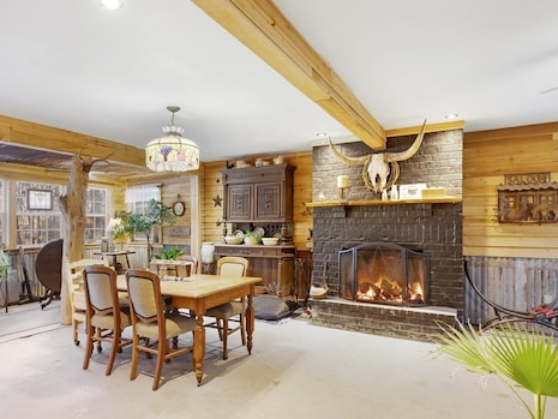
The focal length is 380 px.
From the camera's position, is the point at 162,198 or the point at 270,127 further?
the point at 162,198

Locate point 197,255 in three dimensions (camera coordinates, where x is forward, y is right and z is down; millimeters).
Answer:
(6805, -1506, 839)

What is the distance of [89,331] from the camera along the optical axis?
3.21 metres

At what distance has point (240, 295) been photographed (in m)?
3.59

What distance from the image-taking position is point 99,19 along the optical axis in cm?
220

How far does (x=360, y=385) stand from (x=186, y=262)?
1.96m

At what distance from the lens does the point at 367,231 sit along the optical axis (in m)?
4.93

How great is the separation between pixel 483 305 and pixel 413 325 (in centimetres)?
108

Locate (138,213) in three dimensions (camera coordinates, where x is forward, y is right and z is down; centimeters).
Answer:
(795, -304, 8)

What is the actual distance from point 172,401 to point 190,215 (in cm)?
492

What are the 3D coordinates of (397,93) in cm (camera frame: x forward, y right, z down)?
(356, 107, -105)

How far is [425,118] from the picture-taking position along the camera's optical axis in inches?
172

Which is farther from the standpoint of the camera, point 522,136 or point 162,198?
point 162,198

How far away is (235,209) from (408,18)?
436 cm

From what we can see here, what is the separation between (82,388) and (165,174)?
517cm

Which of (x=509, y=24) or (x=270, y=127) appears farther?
(x=270, y=127)

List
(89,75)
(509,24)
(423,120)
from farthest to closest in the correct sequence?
(423,120), (89,75), (509,24)

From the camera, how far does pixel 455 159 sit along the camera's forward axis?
4.59 meters

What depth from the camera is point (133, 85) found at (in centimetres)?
323

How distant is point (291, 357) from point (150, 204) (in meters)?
4.81

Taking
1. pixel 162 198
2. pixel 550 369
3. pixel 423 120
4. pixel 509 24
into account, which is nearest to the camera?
pixel 550 369

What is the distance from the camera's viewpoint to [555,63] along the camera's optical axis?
300 centimetres

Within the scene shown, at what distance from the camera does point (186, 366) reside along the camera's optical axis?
3.31 meters
